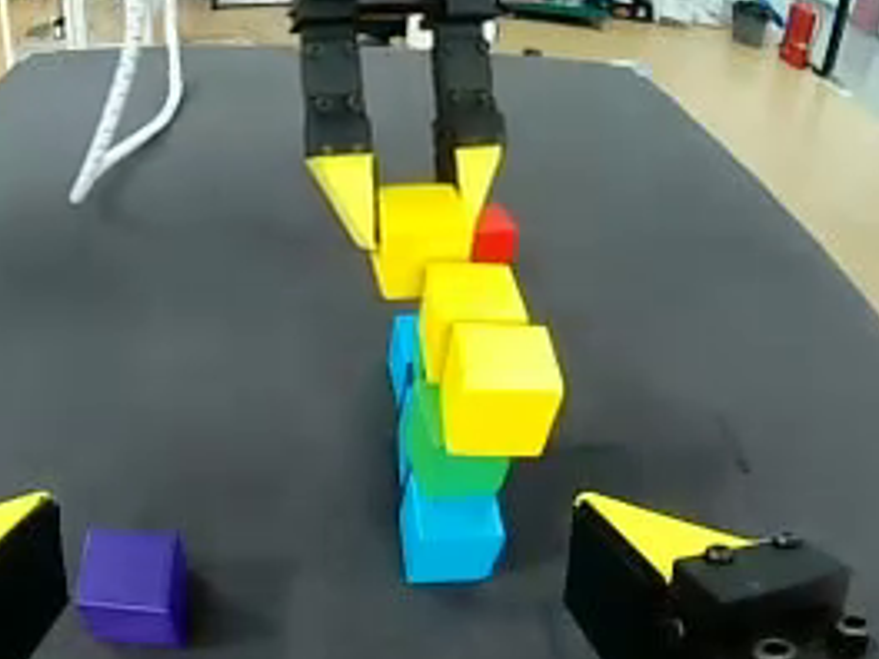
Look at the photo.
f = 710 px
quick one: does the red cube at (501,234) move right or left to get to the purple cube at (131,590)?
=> left
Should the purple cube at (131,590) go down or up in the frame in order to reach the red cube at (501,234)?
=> up
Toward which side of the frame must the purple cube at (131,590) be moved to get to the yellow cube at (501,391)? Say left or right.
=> right
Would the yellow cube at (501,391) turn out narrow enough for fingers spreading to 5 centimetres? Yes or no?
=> yes
